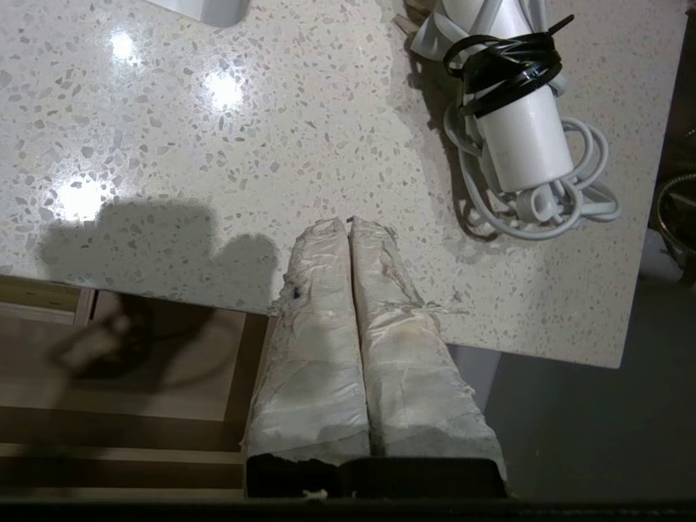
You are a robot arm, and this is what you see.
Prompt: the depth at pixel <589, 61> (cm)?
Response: Roughly 32.6 centimetres.

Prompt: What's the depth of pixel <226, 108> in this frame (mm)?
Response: About 207 millimetres from the camera.

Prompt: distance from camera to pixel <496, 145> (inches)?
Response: Depth: 9.2 inches.

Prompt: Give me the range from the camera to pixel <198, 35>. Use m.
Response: It's roughly 0.199 metres from the lens.

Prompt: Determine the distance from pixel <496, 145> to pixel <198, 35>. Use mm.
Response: Somewhere around 149 millimetres.

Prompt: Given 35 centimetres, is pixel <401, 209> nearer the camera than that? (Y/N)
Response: Y

